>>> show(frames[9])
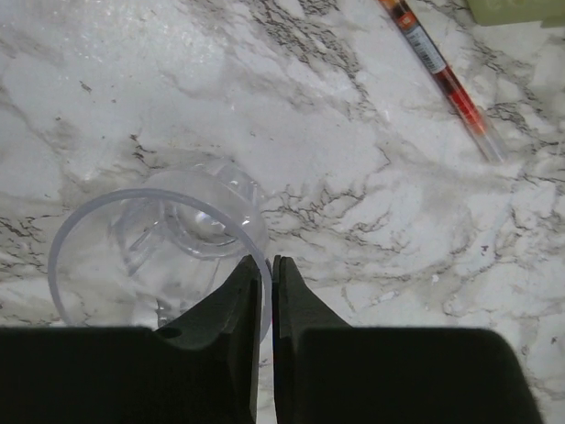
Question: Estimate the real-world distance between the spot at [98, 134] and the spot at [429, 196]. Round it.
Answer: 22 centimetres.

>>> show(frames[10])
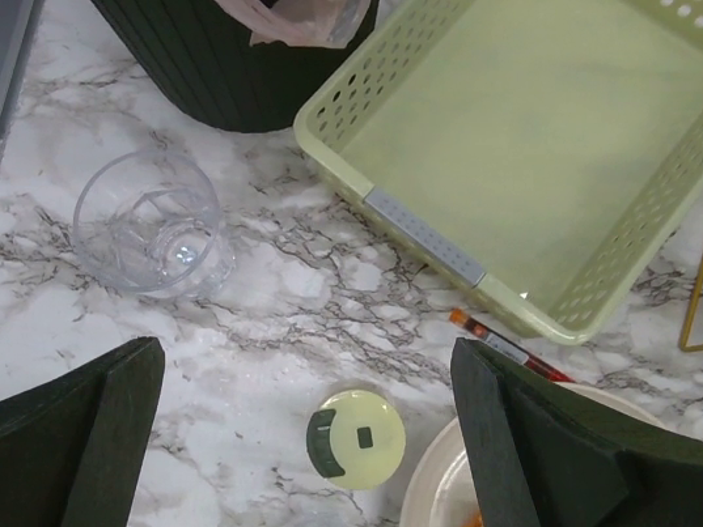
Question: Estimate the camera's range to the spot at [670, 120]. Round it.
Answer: 40 centimetres.

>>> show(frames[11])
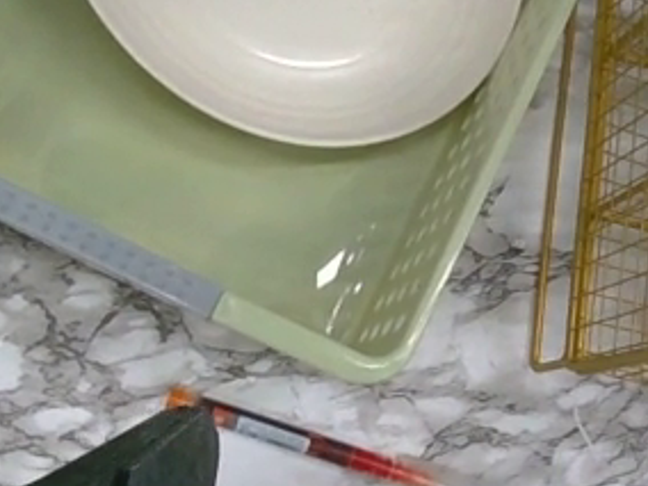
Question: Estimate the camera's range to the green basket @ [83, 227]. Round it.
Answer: 29 centimetres.

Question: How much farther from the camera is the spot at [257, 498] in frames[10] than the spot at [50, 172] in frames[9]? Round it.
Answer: 13 centimetres.

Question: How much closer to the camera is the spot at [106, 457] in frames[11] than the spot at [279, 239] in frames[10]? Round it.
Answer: 26 centimetres.

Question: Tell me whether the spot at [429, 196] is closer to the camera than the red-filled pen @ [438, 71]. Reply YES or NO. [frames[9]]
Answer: NO.

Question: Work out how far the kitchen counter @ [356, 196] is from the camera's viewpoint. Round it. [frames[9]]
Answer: 24 centimetres.

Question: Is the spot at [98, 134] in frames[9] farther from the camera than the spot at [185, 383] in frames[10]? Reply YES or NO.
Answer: NO.

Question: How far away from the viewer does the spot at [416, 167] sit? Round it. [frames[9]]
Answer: 25 centimetres.

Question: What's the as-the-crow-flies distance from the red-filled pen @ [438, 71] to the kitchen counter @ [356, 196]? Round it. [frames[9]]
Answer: 9 centimetres.

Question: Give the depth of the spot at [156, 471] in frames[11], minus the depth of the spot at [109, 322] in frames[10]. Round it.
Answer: -23 centimetres.

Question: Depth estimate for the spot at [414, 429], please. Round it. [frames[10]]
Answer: 34 centimetres.

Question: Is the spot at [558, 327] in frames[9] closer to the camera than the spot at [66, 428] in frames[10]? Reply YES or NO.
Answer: NO.

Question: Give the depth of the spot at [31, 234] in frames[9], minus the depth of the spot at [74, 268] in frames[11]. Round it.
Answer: -17 centimetres.

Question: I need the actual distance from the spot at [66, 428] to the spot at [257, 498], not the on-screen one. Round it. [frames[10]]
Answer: 27 centimetres.

